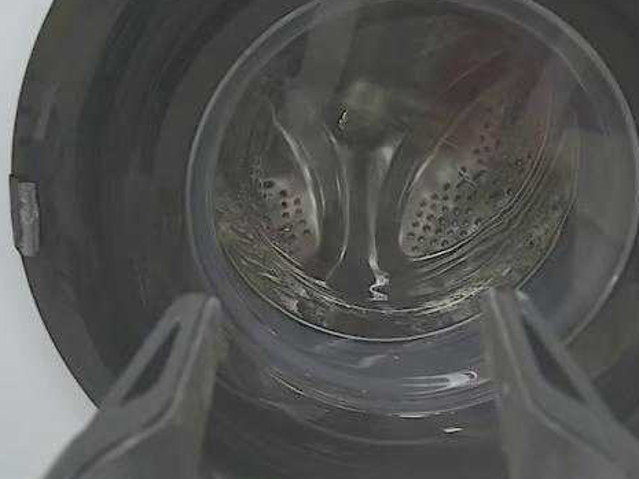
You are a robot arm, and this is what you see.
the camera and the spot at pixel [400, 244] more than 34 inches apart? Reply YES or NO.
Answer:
NO.
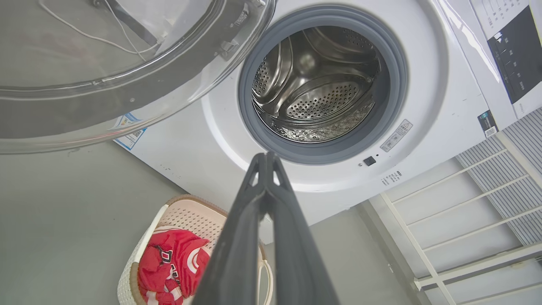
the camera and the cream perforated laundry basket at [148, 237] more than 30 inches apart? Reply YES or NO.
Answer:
NO.
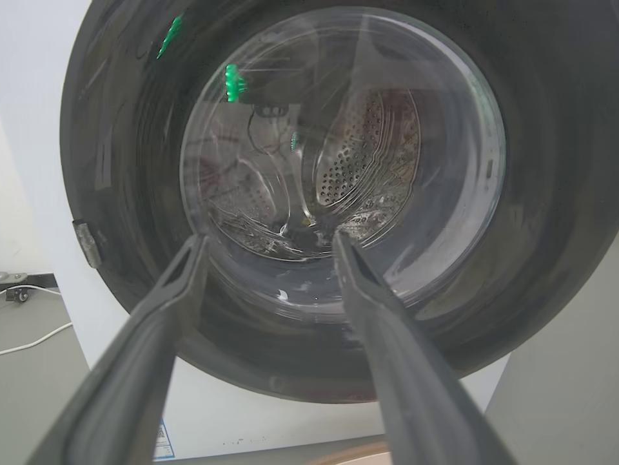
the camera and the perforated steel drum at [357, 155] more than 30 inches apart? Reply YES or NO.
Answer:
NO.
